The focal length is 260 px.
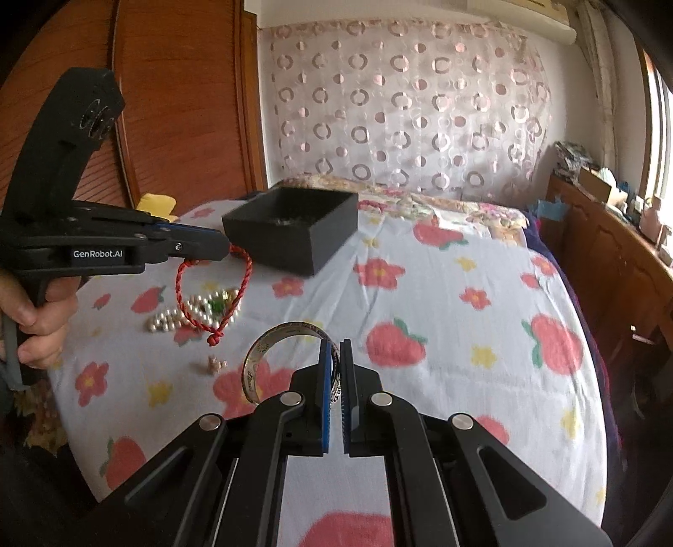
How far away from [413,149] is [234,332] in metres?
1.983

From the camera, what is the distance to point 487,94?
124.6 cm

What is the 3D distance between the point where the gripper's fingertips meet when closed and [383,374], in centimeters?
6.6

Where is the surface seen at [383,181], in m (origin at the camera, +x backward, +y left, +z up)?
(-1.970, -0.391, 0.836)

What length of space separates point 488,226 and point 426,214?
0.293m

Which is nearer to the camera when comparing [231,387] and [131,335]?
[231,387]

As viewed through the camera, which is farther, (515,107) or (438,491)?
(515,107)

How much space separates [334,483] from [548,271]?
361mm

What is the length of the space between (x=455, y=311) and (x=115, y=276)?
46.5 cm

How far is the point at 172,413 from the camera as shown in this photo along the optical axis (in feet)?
0.479

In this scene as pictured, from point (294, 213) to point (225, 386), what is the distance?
0.894ft

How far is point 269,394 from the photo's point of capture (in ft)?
0.543

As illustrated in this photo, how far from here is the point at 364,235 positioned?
0.346 metres

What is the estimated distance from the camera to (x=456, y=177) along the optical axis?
1739 millimetres

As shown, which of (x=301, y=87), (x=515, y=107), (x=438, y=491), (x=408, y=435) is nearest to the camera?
(x=438, y=491)

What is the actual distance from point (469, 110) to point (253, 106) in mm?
1719

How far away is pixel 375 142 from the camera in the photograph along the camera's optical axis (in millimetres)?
1797

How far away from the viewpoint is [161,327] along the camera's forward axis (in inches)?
8.45

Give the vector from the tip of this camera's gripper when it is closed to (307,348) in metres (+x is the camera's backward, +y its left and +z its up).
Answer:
(-0.070, 0.023, -0.014)

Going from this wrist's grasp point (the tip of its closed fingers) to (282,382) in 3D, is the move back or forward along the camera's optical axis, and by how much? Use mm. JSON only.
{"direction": "forward", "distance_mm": 45}

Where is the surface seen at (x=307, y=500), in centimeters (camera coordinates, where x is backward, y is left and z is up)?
(-10.7, 1.6, -12.2)

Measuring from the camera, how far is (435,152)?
168.5 centimetres

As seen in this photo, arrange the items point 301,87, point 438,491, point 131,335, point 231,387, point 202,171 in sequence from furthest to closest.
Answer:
point 301,87 → point 202,171 → point 131,335 → point 231,387 → point 438,491

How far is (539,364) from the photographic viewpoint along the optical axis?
16.5cm

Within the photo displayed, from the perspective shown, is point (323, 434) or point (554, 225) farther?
point (554, 225)

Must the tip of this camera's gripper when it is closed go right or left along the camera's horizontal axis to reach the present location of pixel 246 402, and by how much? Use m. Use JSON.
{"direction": "left", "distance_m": 0.063}

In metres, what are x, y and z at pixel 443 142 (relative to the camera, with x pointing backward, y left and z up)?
(-1.615, -0.816, 1.060)
